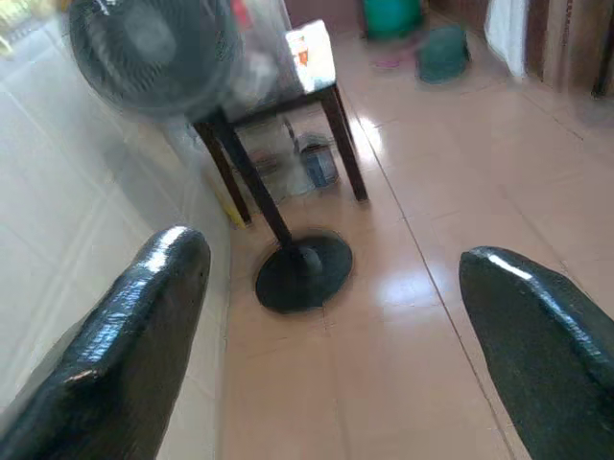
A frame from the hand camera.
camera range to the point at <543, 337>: 2.7 inches
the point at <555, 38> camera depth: 48.6 inches
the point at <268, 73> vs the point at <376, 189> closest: the point at <268, 73>
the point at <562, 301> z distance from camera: 2.7 inches
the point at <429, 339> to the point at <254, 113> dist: 26.4 inches
